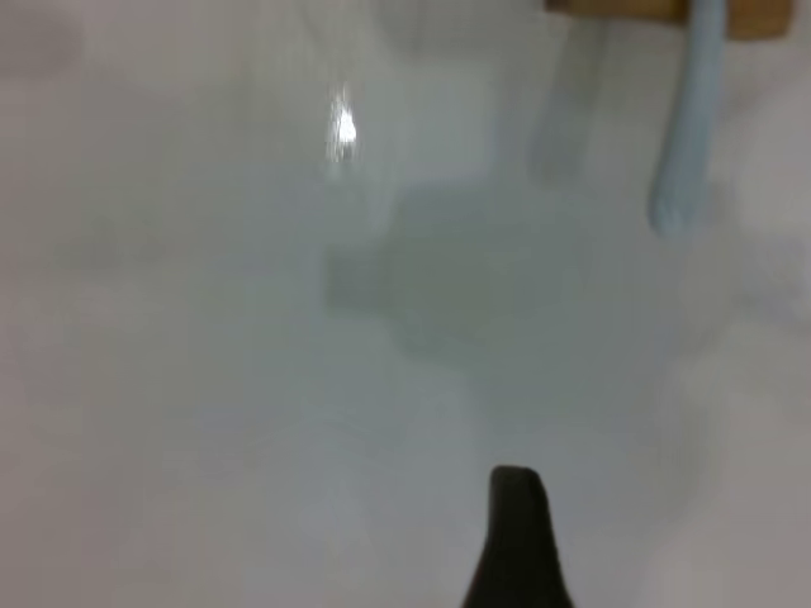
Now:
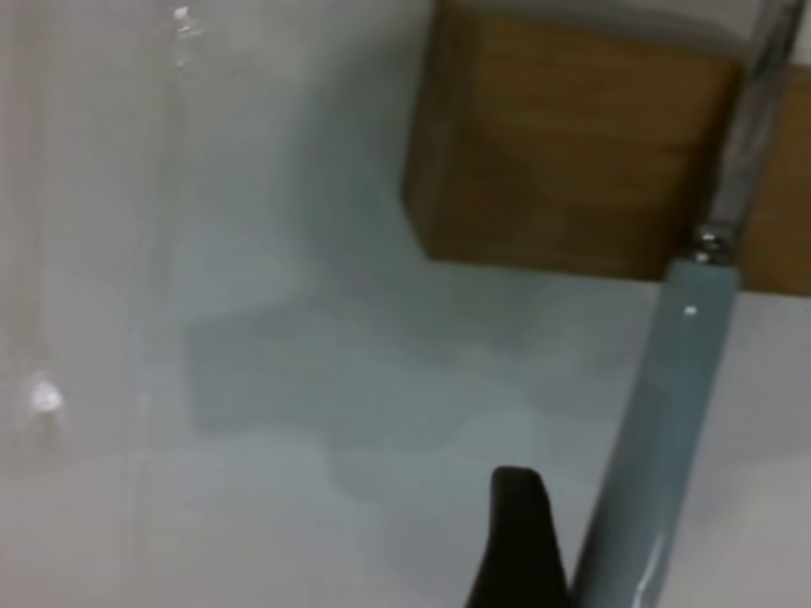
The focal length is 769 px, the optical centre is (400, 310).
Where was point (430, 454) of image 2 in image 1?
[552, 222]
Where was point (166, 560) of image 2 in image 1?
[384, 287]
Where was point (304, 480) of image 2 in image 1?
[472, 235]
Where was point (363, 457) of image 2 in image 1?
[509, 222]
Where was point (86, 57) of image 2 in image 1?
out of view
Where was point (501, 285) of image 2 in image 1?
[599, 101]
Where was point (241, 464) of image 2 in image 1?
[435, 219]
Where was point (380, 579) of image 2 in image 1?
[517, 319]
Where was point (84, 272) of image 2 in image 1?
[361, 82]
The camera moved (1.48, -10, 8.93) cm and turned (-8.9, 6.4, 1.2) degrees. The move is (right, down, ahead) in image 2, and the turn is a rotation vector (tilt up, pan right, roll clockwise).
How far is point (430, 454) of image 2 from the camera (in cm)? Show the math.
In image 1: (552, 222)
Lens distortion: small
Corrected for the turn = (552, 222) rotated by (8.9, -6.4, -1.2) degrees = (464, 98)
Shift in y = 98 - 454 = -356 px
Pixels from centre = 98 - 310 = -212 px
Depth = (focal length * move down - pixels from centre * move ahead) / shift = (769 * (-10) - (-212) * 8.93) / (-356) = (-7690 - (-1893.16)) / (-356) = -5796.84 / (-356) = 16.3 cm
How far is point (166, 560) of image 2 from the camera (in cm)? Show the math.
In image 1: (384, 287)
Lens distortion: small
Corrected for the turn = (384, 287) rotated by (8.9, -6.4, -1.2) degrees = (295, 166)
Shift in y = 166 - 560 = -394 px
Pixels from centre = 166 - 310 = -144 px
Depth = (focal length * move down - pixels from centre * move ahead) / shift = (769 * (-10) - (-144) * 8.93) / (-394) = (-7690 - (-1285.92)) / (-394) = -6404.08 / (-394) = 16.3 cm
